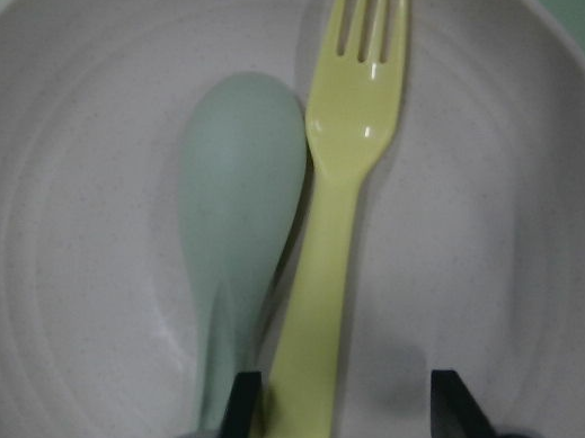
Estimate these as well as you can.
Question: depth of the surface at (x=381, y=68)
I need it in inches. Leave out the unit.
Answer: 6.1

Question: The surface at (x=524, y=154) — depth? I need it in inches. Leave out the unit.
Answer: 6.1

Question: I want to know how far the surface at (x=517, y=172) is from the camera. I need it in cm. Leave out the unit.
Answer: 15.6

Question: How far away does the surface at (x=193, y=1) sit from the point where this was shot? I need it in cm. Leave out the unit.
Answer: 15.7

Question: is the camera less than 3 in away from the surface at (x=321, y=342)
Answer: no

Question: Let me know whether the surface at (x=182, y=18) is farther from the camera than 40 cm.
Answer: no

